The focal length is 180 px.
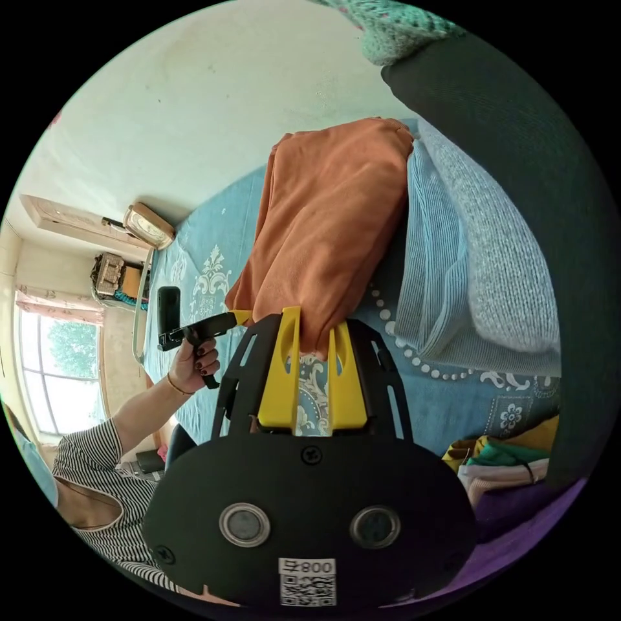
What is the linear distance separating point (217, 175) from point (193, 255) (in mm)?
385

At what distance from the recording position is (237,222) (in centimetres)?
54.7

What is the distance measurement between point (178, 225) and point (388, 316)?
1421 millimetres

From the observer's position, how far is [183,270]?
78.1 cm

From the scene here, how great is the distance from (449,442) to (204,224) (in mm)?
1096

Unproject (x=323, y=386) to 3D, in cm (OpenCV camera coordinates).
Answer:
(1.8, 12.5, 30.6)

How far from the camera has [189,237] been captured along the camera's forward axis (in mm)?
802

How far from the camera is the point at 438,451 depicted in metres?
0.19

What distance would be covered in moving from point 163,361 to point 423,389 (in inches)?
46.27

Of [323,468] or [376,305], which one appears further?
[376,305]

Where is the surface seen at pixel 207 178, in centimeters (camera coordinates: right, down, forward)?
(-48.0, -62.0, 60.1)

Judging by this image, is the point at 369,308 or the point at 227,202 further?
the point at 227,202

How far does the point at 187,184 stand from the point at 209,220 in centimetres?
26.3

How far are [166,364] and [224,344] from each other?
63.0 centimetres

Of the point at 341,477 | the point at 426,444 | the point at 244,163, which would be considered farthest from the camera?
the point at 244,163

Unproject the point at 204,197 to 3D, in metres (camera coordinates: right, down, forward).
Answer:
(-0.576, -0.623, 0.739)

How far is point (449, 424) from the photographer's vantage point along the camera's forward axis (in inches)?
7.78

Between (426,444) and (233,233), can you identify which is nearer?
(426,444)

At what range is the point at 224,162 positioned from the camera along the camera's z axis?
1.691ft

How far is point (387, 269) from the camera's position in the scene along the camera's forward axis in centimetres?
28.6

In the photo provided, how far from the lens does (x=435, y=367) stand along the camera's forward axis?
0.23 m

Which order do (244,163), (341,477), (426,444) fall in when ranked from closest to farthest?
1. (341,477)
2. (426,444)
3. (244,163)

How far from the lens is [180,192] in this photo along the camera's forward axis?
2.232 feet
